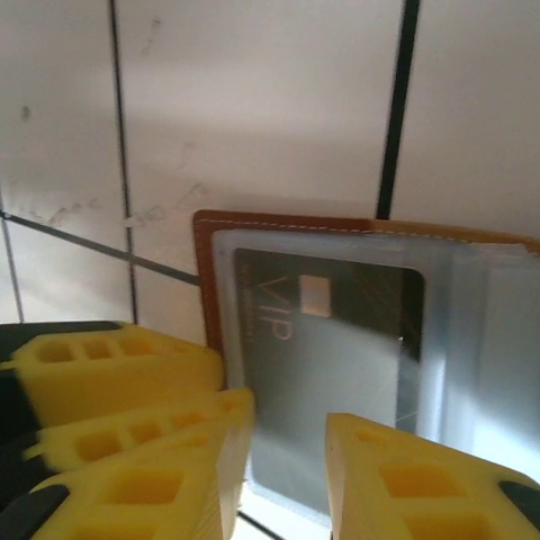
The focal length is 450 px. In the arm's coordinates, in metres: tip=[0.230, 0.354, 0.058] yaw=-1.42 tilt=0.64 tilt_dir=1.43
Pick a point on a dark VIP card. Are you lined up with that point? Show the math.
Dark VIP card: at (331, 329)
Going straight down, the gripper lands at: (345, 377)
Offset right in the picture ≈ -0.005 m
Offset up in the picture ≈ 0.013 m
Picture right, in the arm's axes = (cos(yaw), sin(yaw)) = (cos(-1.42), sin(-1.42)) = (0.150, -0.989)
Picture up, in the arm's axes = (-sin(yaw), cos(yaw)) = (0.989, 0.150)
Move = offset right × picture right + offset up × picture up = -0.005 × (0.150, -0.989) + 0.013 × (0.989, 0.150) = (0.012, 0.007) m
Target = tip + move = (0.230, 0.354) + (0.012, 0.007) = (0.242, 0.361) m
Length of the move = √(0.012² + 0.007²) = 0.014 m
Lined up (within 0.02 m)? 0.014 < 0.02, so yes
